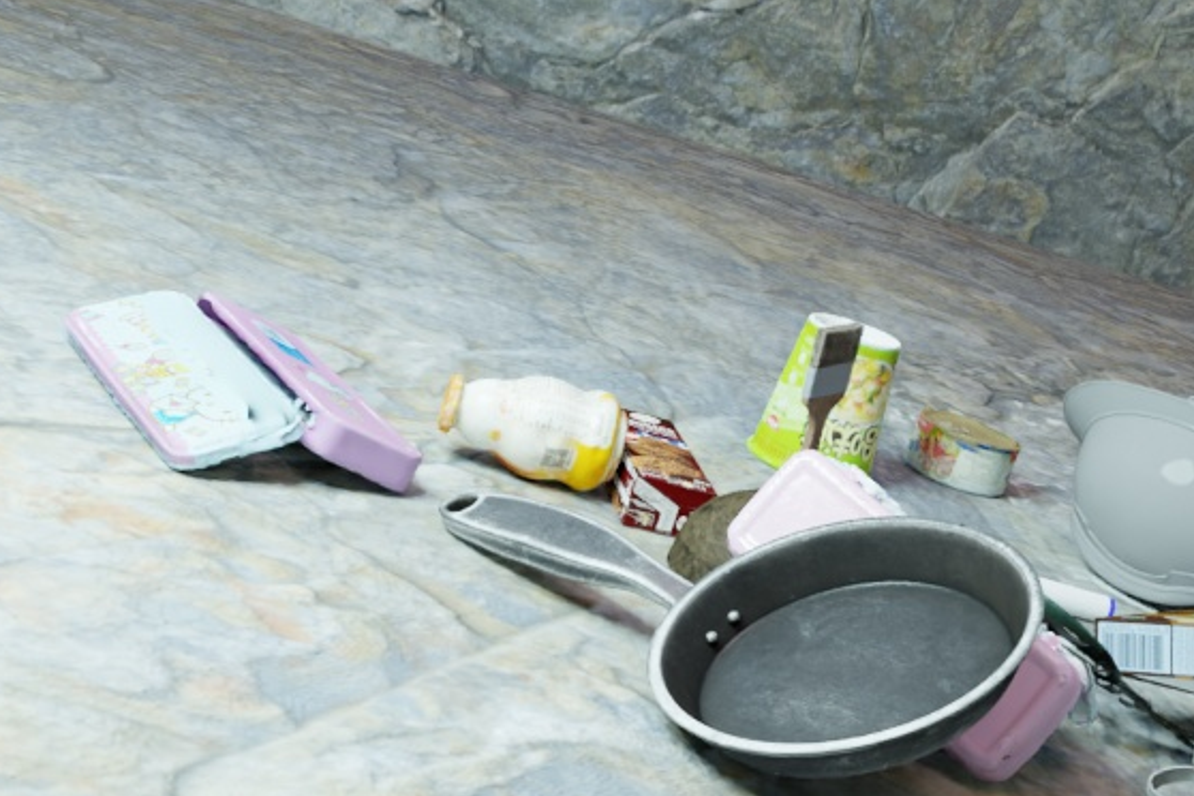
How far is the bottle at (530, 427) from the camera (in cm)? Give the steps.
Edges: (442, 402), (623, 447)
Actual span ≈ 11.2 cm
Apparent span = √((623 - 442)² + (447 - 402)²) = 187 px
Focal length ≈ 1960 px
Distance from the camera = focal length · actual span / apparent span = 1960 · 11.2 / 187 = 117.4 cm
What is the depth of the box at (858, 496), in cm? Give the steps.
Edges: (771, 476), (1050, 735)
Actual span ≈ 20.1 cm
Apparent span = √((1050 - 771)² + (735 - 476)²) = 381 px
Distance from the camera = focal length · actual span / apparent span = 1960 · 20.1 / 381 = 103.4 cm
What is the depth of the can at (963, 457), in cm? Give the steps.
Edges: (913, 437), (1013, 467)
Actual span ≈ 8.3 cm
Apparent span = √((1013 - 913)² + (467 - 437)²) = 104 px
Distance from the camera = focal length · actual span / apparent span = 1960 · 8.3 / 104 = 156.4 cm
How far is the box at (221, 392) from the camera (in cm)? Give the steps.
Edges: (67, 320), (415, 474)
Actual span ≈ 21.5 cm
Apparent span = √((415 - 67)² + (474 - 320)²) = 381 px
Distance from the camera = focal length · actual span / apparent span = 1960 · 21.5 / 381 = 110.6 cm
